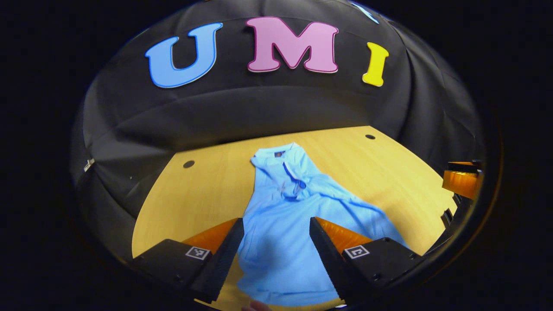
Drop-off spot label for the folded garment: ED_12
Tell me how far into the scene the shirt at pixel (287, 233) sits, measured from the camera. Give it in cm. Format: JSON
=> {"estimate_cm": 23.1}
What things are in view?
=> A light blue shirt on a wooden table, colorful letters on a black backdrop, and black and orange gripper jaws.
Pixel (179, 168) and pixel (199, 237): which one is nearer to the camera? Format: JSON
=> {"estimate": "pixel (199, 237)"}
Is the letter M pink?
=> Yes, the letter M is pink.
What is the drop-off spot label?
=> The drop-off spot label is ED_12.
Estimate the true distance between the shirt at pixel (287, 233) and pixel (304, 257). Give it in cm. Format: JSON
=> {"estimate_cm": 6.9}
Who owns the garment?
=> Can't tell from the photo.
